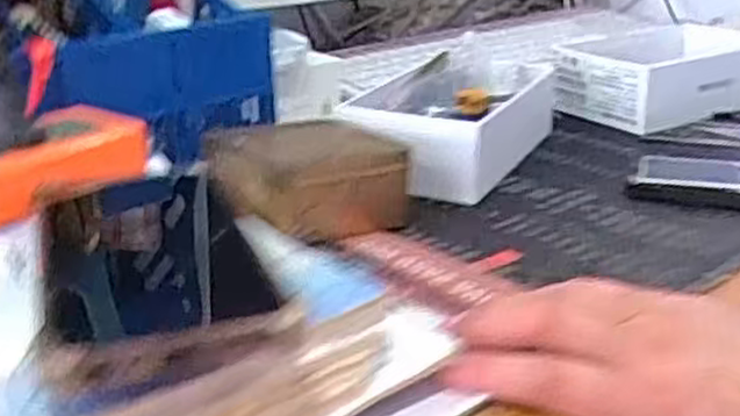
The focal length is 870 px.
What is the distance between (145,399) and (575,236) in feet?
0.971

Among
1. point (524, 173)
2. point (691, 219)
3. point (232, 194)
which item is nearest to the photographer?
point (232, 194)

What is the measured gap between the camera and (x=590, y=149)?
63.5 centimetres

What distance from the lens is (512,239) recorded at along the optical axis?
49.0 centimetres

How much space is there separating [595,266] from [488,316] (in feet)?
0.431

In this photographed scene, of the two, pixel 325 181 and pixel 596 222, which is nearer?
pixel 325 181

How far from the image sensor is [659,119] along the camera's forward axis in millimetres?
665

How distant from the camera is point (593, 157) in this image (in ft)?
2.020

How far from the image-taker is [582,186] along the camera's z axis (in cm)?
56.4

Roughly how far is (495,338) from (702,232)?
0.206 m

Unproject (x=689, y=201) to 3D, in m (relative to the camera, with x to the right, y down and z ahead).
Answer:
(0.193, -0.004, 0.523)

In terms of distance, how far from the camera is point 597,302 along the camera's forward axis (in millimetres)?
367

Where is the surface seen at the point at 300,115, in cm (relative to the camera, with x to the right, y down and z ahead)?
(-5.4, -7.3, 68.6)

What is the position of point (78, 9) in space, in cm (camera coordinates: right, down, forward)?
(-20.6, -14.0, 62.1)

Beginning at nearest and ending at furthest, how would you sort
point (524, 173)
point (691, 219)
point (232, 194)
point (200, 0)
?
point (232, 194) < point (691, 219) < point (524, 173) < point (200, 0)

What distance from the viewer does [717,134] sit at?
2.154ft

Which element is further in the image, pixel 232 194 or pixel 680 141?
pixel 680 141

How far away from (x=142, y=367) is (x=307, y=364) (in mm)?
68

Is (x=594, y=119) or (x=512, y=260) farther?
(x=594, y=119)

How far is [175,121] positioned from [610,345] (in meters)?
0.327

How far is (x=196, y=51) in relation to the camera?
0.554 meters

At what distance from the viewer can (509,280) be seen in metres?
0.438

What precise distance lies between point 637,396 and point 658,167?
0.856 ft
